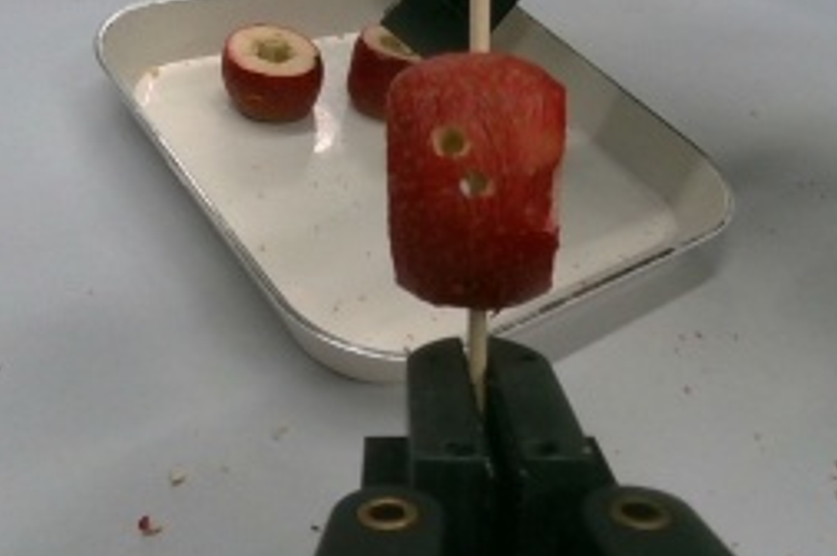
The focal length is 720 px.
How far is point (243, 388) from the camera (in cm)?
15.8
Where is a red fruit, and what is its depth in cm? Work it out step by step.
Pixel: (478, 104)
Opposite edges: (476, 54), (476, 309)
Size in pixels = 309 - 54 = 255 px
Physical size ≈ 2.7 cm
Distance from the camera = focal length × physical size / size in pixels = 720 × 2.7 / 255 = 7.6 cm
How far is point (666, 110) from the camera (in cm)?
27.6
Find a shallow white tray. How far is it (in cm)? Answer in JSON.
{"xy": [286, 183], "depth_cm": 19.9}
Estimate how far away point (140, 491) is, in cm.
13.9
